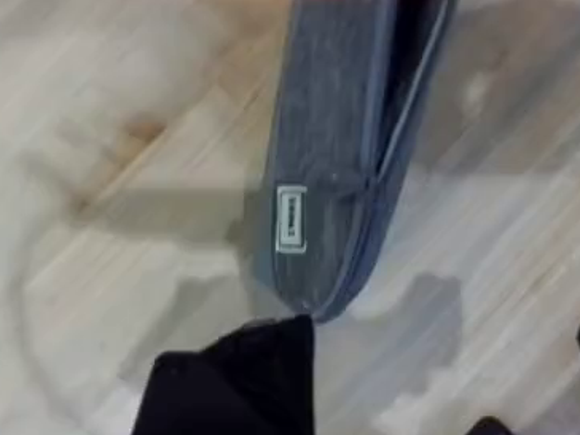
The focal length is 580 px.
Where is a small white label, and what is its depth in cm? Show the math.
Pixel: (290, 241)
Endpoints: (290, 252), (291, 185)
Apparent size = √((291 − 290)² + (252 − 185)²) = 67 px
Actual size ≈ 3.7 cm
Depth = focal length × actual size / apparent size = 580 × 3.7 / 67 = 32.0 cm
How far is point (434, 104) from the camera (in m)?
0.39
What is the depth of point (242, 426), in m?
0.12
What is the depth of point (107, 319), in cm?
35.5
